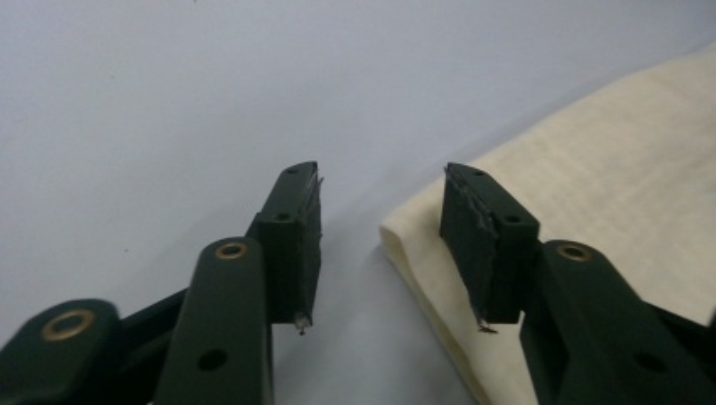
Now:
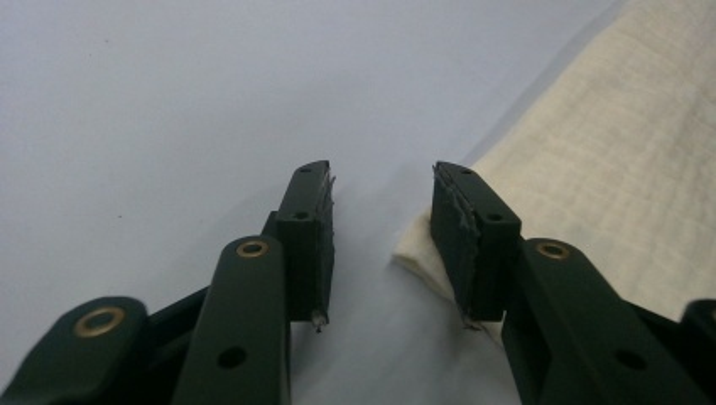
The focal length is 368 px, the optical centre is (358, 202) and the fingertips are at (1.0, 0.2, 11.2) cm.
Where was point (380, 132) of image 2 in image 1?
[373, 137]
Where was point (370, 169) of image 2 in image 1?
[361, 173]
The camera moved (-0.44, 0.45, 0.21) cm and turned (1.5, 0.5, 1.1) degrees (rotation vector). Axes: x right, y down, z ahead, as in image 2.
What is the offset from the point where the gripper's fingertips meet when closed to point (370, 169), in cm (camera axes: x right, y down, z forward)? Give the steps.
Match in image 1: (361, 173)
Lens distortion: small
With the camera's turn undone = (361, 173) rotated by (-1.5, -0.5, -1.1) degrees = (357, 183)
Shift in y = 183 - 169 = 14 px
Pixels from centre = 183 - 202 = -19 px
Depth = (focal length * move down - pixels from centre * move ahead) / shift = (368 * 0.45 - (-19) * 0.21) / 14 = (165.6 - (-3.99)) / 14 = 169.59 / 14 = 12.1 cm
Right of the camera = (x - centre x) * depth / focal length = (370 - 358) * 12.1 / 368 = 0.4 cm
Down from the camera = (y - centre y) * depth / focal length = (169 - 202) * 12.1 / 368 = -1.1 cm
Offset = (right, down, depth) - fingertips = (0.4, -1.1, 12.1) - (1.0, 0.2, 11.2) = (-0.6, -1.3, 0.9) cm
Between the fingers? maybe
